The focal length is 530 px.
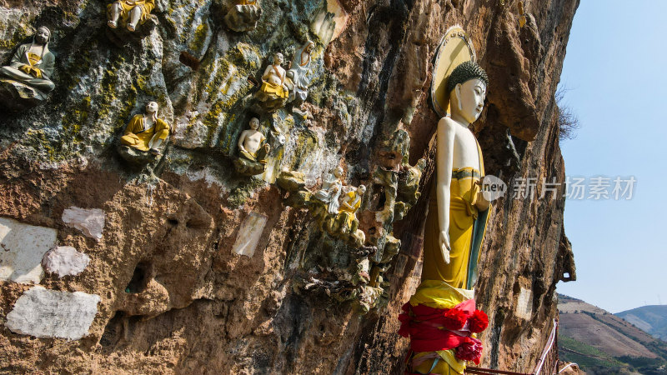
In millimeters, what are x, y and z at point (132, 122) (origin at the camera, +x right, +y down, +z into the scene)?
(-1308, -420, 3418)

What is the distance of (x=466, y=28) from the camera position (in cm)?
653

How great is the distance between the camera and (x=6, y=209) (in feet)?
10.1

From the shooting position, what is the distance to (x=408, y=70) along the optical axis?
5.32m

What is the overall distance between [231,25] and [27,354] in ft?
8.32

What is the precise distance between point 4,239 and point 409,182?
11.8 feet

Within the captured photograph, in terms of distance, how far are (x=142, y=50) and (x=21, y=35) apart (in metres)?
0.70

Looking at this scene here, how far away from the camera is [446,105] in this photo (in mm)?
6207

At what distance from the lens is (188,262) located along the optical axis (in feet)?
12.7

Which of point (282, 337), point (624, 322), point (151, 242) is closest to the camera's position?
point (151, 242)

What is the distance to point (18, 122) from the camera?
3.11 m

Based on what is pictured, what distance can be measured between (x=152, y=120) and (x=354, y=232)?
203 centimetres

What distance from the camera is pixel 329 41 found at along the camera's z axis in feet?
15.2

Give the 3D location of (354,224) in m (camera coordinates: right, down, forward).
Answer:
(0.19, 0.33, 4.71)

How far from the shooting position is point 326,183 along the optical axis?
14.9 ft

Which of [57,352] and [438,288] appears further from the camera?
[438,288]

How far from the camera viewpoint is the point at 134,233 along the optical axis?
3.57 m

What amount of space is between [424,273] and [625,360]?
24.5 m

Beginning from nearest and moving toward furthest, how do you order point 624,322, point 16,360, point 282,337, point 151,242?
point 16,360 → point 151,242 → point 282,337 → point 624,322

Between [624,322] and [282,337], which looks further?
[624,322]

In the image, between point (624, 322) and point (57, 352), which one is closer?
point (57, 352)

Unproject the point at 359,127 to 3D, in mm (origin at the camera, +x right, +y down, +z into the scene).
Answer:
(253, -574, 5070)

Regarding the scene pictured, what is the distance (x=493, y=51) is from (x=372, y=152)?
2875 mm
